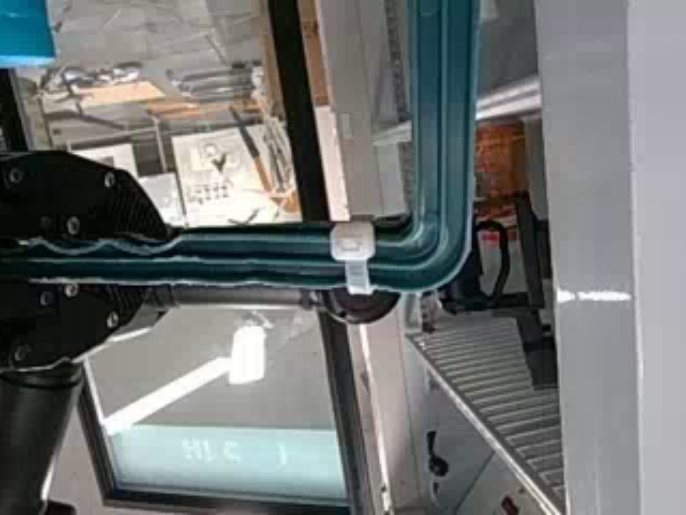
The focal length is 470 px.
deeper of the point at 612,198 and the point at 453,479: The point at 453,479
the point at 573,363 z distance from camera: 18.7 centimeters
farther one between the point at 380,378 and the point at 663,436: The point at 380,378
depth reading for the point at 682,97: 13.8 centimeters
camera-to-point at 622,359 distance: 15.9 centimeters
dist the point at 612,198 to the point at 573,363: 7.0 centimeters
